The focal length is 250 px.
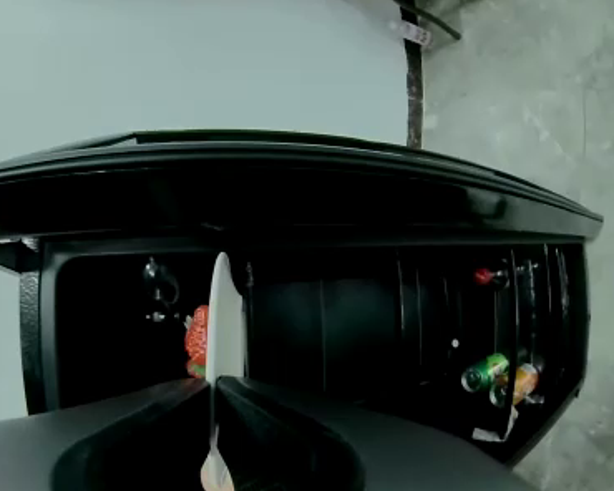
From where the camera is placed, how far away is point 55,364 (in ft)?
0.341

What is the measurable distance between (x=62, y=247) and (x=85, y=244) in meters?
0.019

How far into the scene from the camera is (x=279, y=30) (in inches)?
25.90

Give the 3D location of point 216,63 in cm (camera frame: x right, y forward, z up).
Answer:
(-22.3, 60.6, 53.4)

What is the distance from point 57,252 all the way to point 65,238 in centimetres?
1.3

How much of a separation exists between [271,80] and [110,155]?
0.728 meters

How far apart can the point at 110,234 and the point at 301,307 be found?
0.393 meters

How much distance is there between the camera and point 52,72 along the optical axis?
1.302 feet

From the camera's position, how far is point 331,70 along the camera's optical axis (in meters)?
0.742

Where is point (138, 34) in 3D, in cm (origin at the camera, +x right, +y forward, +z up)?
(-42.5, 48.9, 63.5)

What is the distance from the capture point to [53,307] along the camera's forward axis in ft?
0.363

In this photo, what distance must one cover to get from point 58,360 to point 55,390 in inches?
0.91

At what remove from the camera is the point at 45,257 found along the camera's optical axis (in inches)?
4.39

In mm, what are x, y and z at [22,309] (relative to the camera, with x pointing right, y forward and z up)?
(-194, 97, -45)

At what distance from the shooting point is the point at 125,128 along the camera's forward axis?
54.1 cm

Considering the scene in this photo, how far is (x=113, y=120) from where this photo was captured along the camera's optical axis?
524 millimetres

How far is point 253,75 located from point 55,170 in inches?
28.82

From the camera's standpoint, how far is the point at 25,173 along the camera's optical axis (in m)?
0.072
